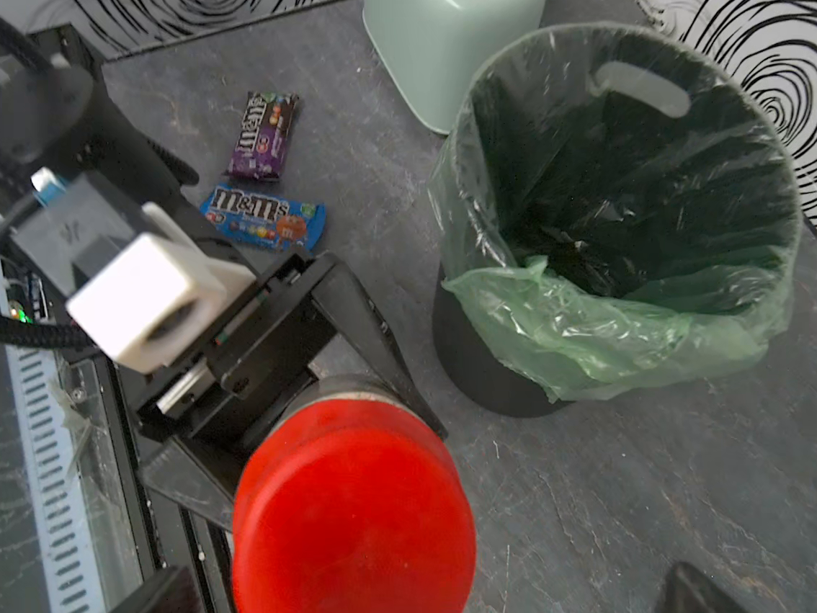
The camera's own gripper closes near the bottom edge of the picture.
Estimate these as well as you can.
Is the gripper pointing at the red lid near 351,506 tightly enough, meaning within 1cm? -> No
